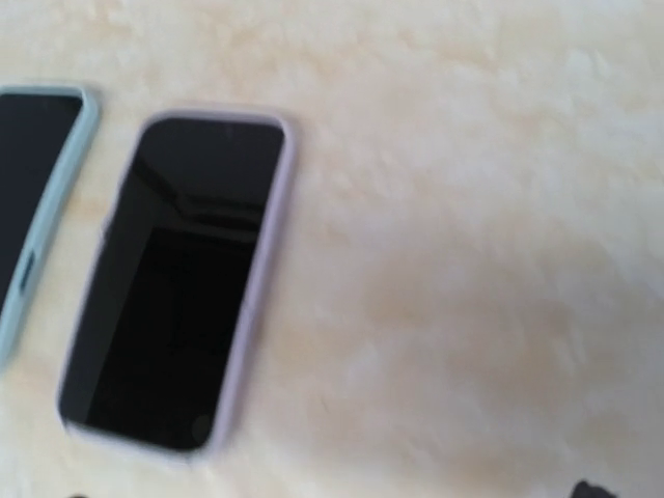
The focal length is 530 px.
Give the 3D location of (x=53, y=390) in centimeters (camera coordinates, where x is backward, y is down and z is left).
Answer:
(-20.9, 6.1, 11.8)

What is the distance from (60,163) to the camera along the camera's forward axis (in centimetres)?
23.3

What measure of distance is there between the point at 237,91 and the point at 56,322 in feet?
0.447

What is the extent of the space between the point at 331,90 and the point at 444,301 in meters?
0.111

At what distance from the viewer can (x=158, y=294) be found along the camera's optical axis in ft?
0.676

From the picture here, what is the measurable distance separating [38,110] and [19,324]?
0.109m

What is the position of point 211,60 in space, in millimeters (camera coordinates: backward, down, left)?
(-257, -96, 59)

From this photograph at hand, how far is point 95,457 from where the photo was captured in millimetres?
198

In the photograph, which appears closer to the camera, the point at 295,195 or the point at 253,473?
the point at 253,473

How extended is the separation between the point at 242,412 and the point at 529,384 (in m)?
0.111

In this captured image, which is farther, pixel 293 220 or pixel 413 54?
pixel 413 54

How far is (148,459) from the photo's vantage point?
195 millimetres

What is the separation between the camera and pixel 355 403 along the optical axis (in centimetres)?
19.5

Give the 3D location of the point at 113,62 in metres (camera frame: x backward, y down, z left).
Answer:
(-0.265, -0.101, 0.115)

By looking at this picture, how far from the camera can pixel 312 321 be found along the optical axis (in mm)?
208

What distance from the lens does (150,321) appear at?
0.665 ft

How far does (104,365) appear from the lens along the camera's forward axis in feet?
0.652

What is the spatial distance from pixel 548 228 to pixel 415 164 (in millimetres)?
62

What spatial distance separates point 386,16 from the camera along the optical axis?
255 millimetres

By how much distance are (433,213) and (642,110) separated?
0.116 meters

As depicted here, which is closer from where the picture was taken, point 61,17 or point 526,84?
point 526,84

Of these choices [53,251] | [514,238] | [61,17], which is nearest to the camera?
[514,238]

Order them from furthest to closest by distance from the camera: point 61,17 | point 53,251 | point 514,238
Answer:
point 61,17
point 53,251
point 514,238
